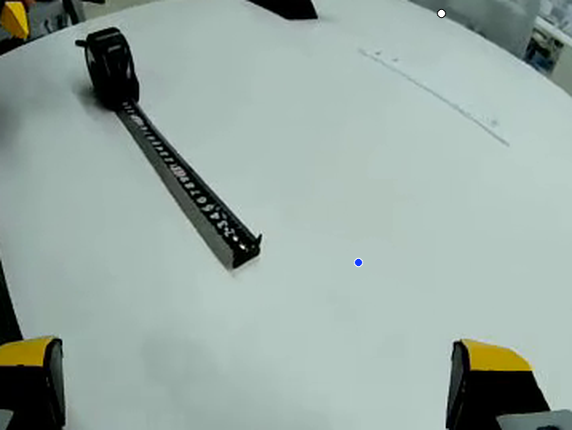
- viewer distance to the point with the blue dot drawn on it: 25.8 cm
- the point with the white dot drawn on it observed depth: 93.3 cm
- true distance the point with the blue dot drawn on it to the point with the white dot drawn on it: 110.4 cm
